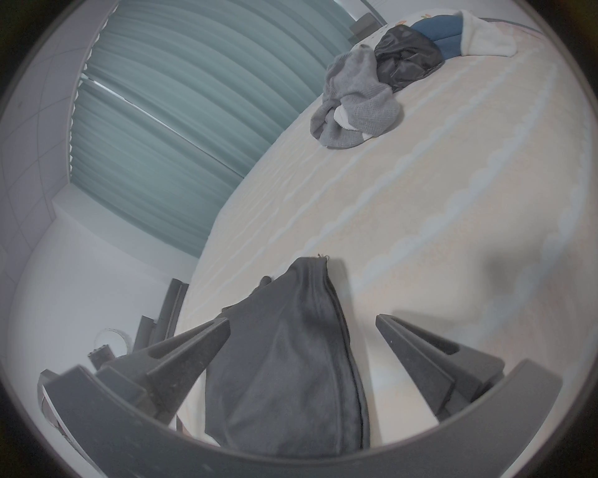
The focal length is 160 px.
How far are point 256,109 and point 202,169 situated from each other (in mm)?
771

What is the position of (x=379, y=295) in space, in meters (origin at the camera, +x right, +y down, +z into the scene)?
(0.061, 0.042, 0.111)

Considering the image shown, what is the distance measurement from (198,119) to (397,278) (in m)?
1.678

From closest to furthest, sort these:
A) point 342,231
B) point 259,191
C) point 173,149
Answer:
point 342,231
point 259,191
point 173,149

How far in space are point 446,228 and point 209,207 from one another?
2001mm

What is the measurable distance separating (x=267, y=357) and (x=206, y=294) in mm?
440

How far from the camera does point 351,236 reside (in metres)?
0.158

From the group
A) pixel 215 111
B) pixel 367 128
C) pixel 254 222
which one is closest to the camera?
pixel 367 128

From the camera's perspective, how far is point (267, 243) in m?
0.295

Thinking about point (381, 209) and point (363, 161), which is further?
point (363, 161)

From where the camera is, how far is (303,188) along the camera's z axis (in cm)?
28.9

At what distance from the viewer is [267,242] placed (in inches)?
11.71

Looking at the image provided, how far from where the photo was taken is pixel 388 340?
0.074 metres

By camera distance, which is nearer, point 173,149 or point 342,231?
point 342,231

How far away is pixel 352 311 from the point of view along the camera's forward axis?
0.399 ft

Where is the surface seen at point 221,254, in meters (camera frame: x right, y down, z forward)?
(-0.273, 0.051, 0.539)

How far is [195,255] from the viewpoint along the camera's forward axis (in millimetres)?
2320

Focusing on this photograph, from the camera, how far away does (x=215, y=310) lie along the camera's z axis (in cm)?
35.0

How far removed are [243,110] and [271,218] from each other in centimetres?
128.7

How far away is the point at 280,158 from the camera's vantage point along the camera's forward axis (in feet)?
1.831

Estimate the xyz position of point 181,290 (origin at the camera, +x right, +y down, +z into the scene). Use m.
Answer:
(-1.688, 0.729, 1.937)

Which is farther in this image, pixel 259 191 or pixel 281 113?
pixel 281 113

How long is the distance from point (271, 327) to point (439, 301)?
15.6 cm
